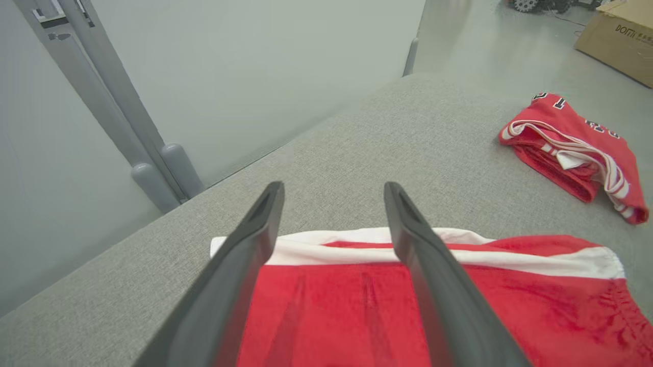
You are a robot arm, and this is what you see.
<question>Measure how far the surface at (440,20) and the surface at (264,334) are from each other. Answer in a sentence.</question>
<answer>The direct distance between the surface at (440,20) and the surface at (264,334) works out to 280 centimetres.</answer>
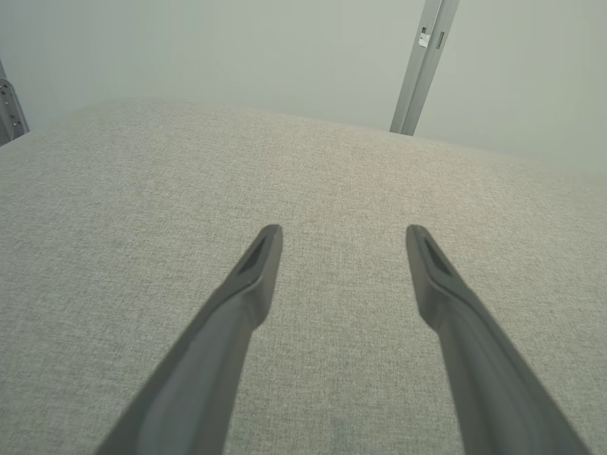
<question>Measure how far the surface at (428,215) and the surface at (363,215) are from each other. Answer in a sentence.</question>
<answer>The direct distance between the surface at (428,215) and the surface at (363,215) works out to 7 centimetres.</answer>
